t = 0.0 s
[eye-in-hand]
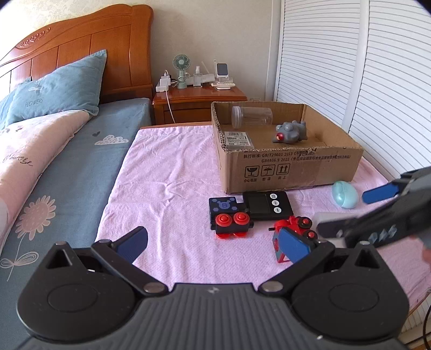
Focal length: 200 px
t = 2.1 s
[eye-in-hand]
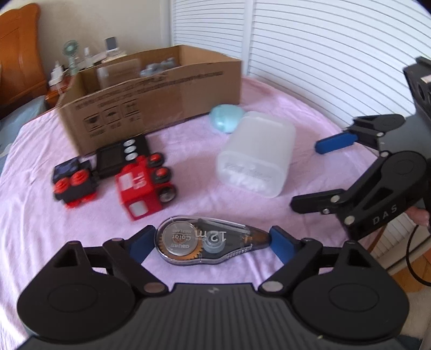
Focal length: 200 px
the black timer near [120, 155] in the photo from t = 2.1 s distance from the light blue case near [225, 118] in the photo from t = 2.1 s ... 5.3 in
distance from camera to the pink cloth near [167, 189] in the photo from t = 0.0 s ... 12.4 in
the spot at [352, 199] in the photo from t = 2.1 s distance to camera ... 4.7 in
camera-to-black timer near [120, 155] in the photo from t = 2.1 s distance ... 8.3 in
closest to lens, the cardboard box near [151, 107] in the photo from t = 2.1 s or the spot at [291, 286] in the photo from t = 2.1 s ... the spot at [291, 286] in the photo from t = 2.1 s
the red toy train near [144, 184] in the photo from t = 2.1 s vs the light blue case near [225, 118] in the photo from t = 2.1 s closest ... the red toy train
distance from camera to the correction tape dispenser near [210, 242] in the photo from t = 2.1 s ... 5.4 in
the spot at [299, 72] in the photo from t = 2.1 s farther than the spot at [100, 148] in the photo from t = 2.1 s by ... 10.4 in
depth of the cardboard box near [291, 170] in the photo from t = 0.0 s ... 11.1 in
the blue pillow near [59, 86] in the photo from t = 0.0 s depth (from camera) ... 27.6 in
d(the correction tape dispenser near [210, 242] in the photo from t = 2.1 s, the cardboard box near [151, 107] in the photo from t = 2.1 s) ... 7.0 in
